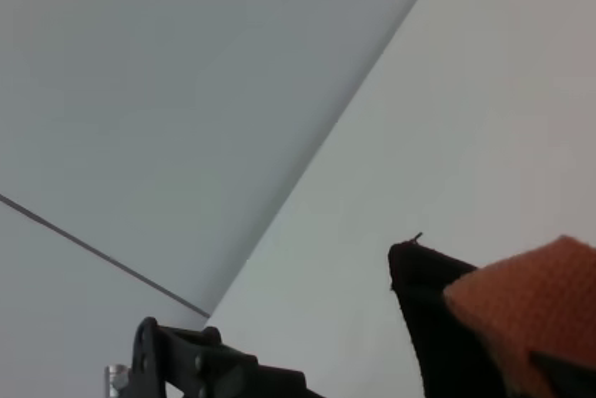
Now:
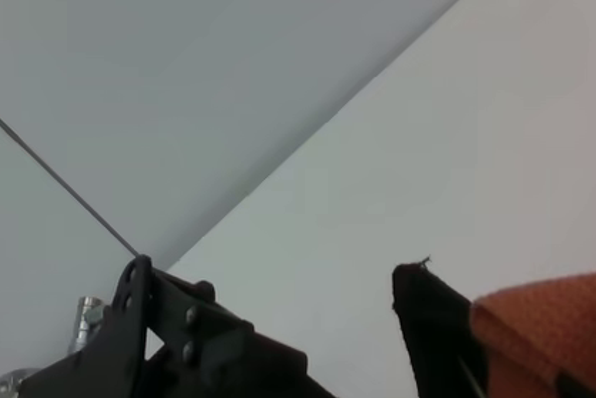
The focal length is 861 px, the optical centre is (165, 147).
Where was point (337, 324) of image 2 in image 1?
[385, 325]
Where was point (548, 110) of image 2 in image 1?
[536, 67]
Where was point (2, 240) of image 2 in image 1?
[52, 320]
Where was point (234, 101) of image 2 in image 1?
[239, 132]
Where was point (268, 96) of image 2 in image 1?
[271, 118]
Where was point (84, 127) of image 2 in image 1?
[103, 193]
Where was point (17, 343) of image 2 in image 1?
out of view
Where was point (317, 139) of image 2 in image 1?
[328, 147]
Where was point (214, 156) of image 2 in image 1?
[234, 188]
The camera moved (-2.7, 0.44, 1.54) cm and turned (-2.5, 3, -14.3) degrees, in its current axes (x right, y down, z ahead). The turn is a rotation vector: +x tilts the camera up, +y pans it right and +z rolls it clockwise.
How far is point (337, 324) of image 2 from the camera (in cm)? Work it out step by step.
In image 1: (385, 325)
Lens distortion: small
Without the rotation = (385, 325) rotated by (2.5, -3, 14.3) degrees = (291, 327)
Parallax in x = 291 - 337 = -46 px
Pixels from centre = 291 - 165 = 126 px
Depth = (focal length × move right - pixels from centre × move ahead) / parallax = (861 × (-2.7) - 126 × 1.54) / (-46) = (-2324.7 - 194.04) / (-46) = -2518.74 / (-46) = 54.8 cm
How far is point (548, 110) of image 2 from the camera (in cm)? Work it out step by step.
In image 1: (536, 67)
Lens distortion: small
Without the rotation = (536, 67) rotated by (2.5, -3, 14.3) degrees = (498, 118)
Parallax in x = 498 - 548 = -50 px
Pixels from centre = 498 - 165 = 333 px
Depth = (focal length × move right - pixels from centre × move ahead) / parallax = (861 × (-2.7) - 333 × 1.54) / (-50) = (-2324.7 - 512.82) / (-50) = -2837.52 / (-50) = 56.8 cm
